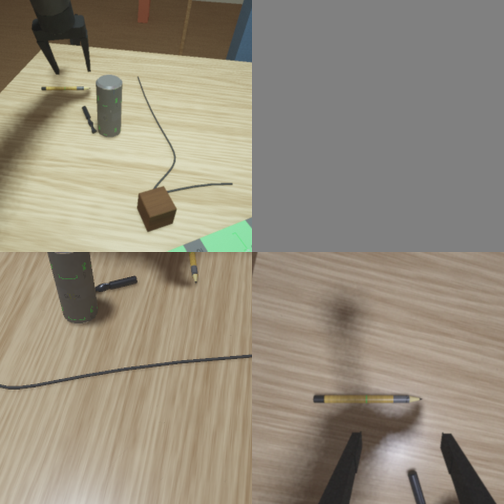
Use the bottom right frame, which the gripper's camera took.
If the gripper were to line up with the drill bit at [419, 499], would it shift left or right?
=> right
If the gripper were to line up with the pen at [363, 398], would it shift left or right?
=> left
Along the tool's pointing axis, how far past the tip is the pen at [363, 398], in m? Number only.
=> 0.071
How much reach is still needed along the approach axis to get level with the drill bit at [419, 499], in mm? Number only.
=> 27
